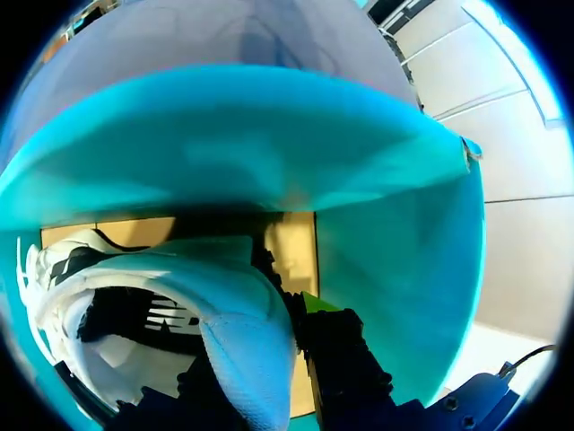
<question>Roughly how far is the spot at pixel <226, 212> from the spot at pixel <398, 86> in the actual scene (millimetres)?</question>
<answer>336 millimetres</answer>
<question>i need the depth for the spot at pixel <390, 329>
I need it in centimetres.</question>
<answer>7.9 centimetres</answer>
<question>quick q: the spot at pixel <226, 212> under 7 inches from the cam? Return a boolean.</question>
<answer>True</answer>
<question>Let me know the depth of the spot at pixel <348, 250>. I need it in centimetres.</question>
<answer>12.2 centimetres</answer>
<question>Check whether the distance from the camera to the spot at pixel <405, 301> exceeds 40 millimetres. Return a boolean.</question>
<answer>True</answer>
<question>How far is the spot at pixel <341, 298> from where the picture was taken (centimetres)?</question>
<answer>13.0 centimetres</answer>
